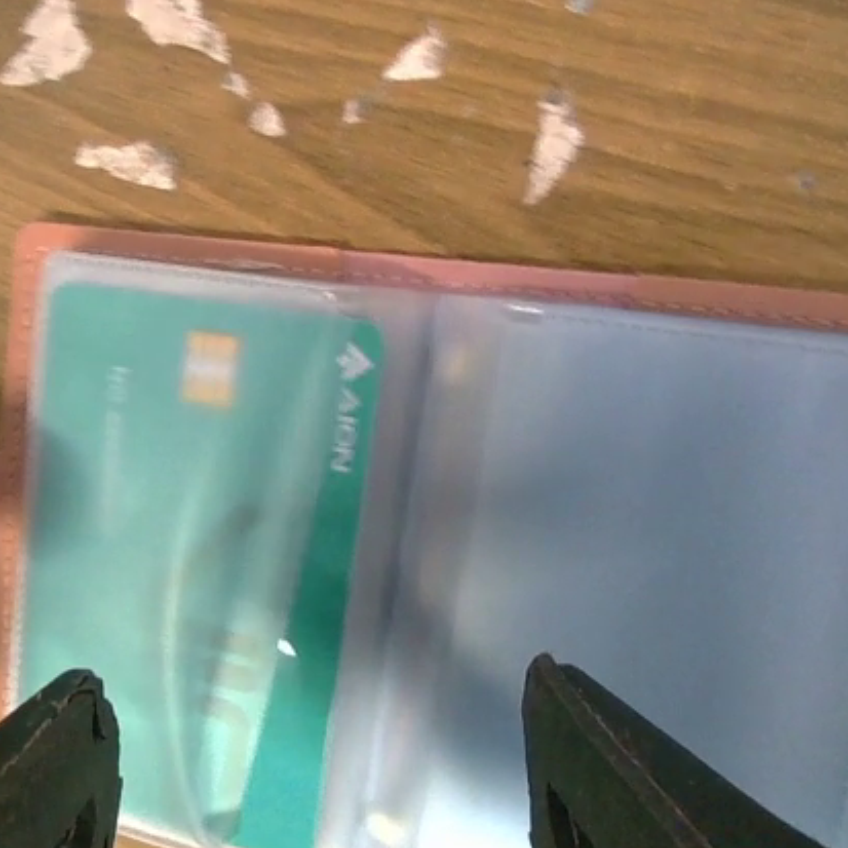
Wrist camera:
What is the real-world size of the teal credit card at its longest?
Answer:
Looks like 86 millimetres.
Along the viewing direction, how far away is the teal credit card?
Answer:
Approximately 122 millimetres.
